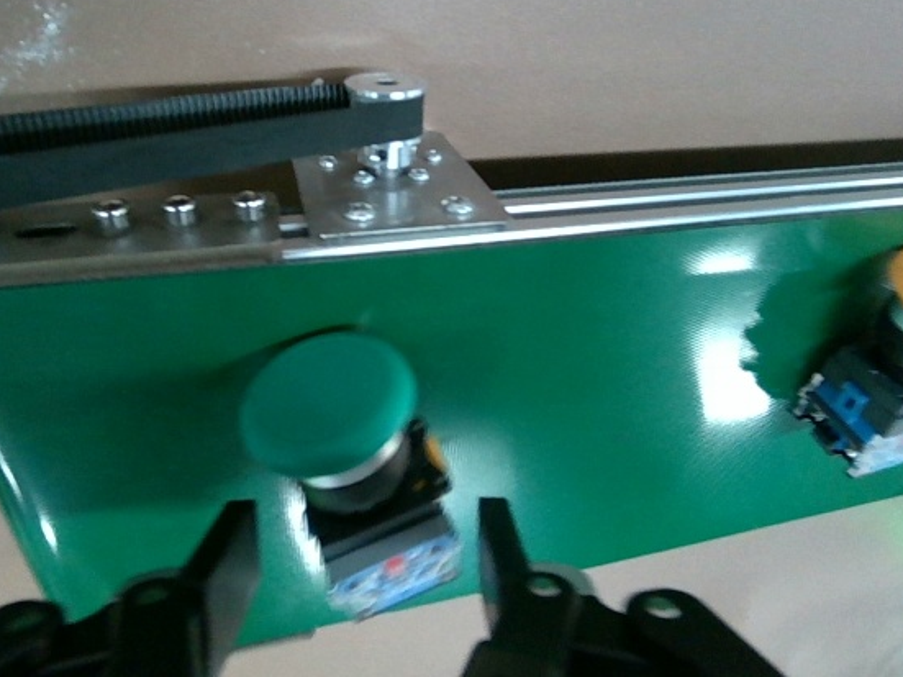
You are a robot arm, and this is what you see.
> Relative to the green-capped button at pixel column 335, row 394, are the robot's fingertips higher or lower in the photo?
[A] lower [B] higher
A
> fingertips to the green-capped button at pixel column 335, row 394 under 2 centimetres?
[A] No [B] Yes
A
